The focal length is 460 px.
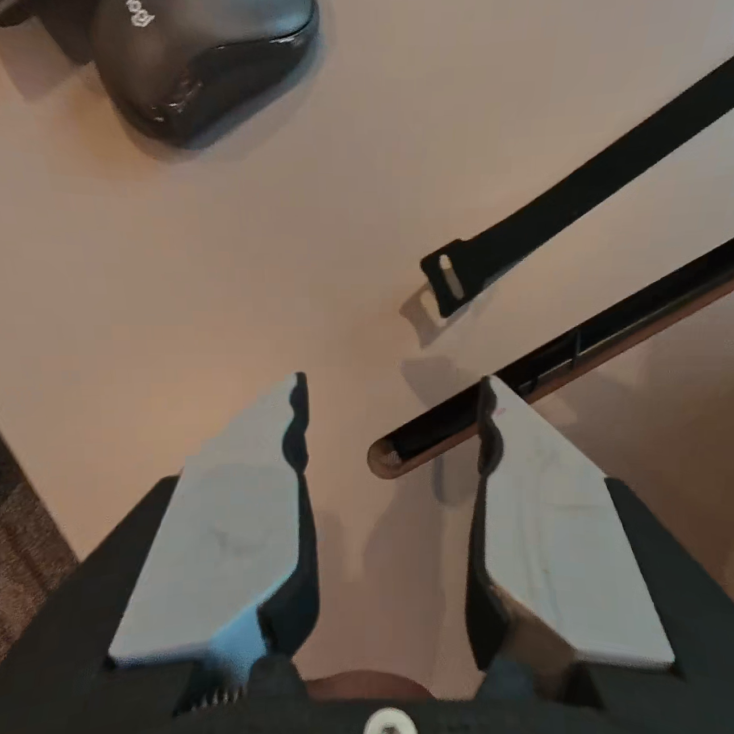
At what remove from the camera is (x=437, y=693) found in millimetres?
206

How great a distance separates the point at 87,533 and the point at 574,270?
267 millimetres

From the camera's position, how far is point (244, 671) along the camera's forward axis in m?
0.06

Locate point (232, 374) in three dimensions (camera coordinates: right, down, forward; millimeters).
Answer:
(-64, 6, 226)

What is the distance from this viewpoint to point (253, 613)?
64mm

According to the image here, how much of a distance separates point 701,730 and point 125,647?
0.07 metres

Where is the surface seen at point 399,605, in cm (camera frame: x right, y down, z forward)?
(1.6, 11.8, 21.1)

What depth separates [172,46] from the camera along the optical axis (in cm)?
19.7

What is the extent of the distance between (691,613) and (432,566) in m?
0.16

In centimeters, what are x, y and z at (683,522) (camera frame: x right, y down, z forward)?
(14.8, 7.3, 19.7)

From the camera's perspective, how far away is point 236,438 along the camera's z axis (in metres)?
0.10

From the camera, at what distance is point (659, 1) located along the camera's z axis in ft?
0.69

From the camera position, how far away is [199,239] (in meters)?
0.23

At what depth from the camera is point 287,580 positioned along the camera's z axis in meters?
0.07

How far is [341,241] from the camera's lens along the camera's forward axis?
0.22 m

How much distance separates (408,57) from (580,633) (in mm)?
238

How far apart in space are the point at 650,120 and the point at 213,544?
0.24 metres

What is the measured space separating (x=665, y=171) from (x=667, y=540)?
7.62 inches
